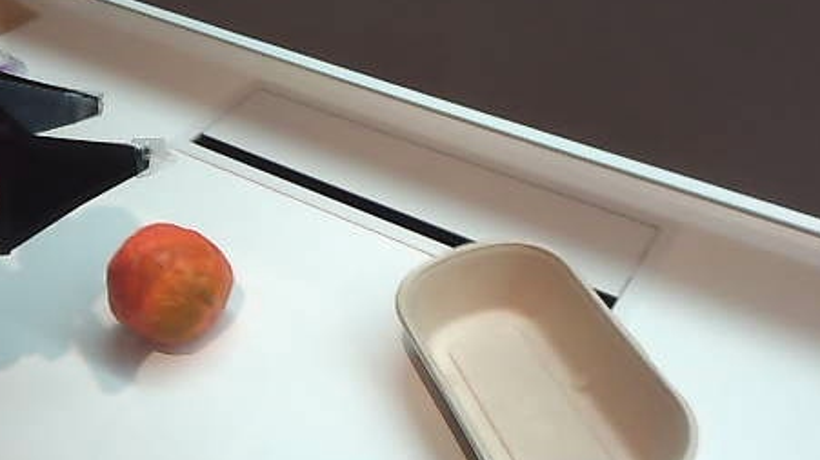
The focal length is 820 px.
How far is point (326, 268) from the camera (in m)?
0.585
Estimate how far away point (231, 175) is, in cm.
66.9
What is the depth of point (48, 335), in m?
0.548
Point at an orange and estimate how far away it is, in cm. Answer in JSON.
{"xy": [170, 280], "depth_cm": 49.1}
